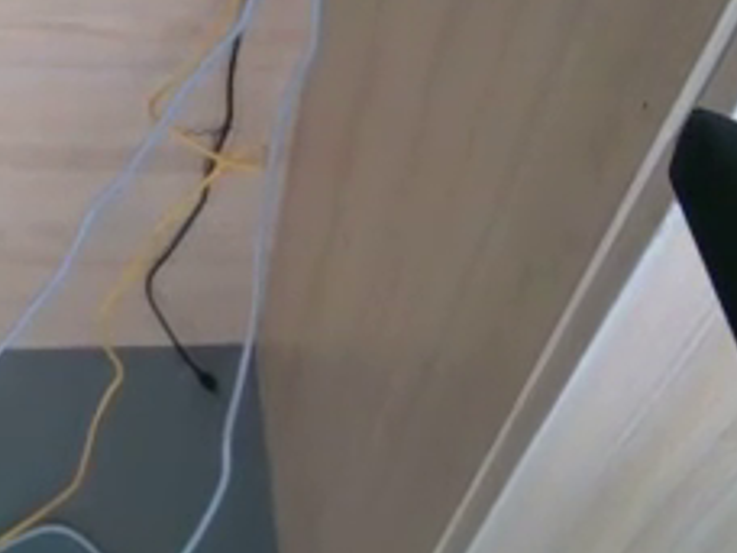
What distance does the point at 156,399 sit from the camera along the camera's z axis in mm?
1172

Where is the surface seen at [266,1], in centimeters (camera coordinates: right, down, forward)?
(-8.6, -22.5, 85.6)

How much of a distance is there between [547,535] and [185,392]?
0.684 metres

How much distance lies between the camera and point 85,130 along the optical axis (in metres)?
0.949

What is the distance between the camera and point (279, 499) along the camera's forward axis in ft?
3.602

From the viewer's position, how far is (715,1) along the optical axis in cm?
33.9

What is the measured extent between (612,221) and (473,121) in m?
0.147

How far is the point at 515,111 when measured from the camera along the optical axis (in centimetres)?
49.3

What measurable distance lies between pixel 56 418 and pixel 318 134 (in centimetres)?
48.3

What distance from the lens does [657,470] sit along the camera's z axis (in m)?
0.526

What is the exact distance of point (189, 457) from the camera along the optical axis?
1.147 metres

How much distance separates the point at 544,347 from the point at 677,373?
2.05 inches

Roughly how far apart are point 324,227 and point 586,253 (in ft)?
1.476

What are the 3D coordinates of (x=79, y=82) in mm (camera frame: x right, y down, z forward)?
(-258, -170, 904)

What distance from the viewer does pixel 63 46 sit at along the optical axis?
87.2 cm

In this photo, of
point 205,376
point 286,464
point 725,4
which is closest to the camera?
point 725,4

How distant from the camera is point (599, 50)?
414 millimetres

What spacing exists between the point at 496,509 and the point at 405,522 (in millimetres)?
144

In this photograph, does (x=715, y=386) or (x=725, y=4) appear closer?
(x=725, y=4)

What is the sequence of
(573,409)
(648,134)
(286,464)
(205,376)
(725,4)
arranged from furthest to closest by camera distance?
(205,376)
(286,464)
(573,409)
(648,134)
(725,4)

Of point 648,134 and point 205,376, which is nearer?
point 648,134

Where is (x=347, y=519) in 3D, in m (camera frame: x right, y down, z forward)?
(-0.021, 0.180, 0.817)
